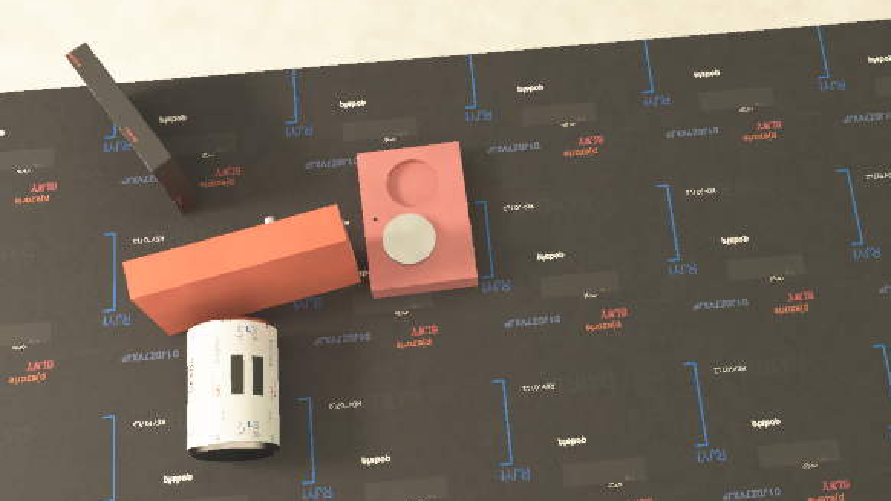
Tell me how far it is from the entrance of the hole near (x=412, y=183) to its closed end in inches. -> 0.3
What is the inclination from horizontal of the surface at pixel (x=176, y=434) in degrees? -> 0
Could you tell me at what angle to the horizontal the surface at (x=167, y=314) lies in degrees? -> 90
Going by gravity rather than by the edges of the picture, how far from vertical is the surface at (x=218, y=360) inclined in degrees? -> 83
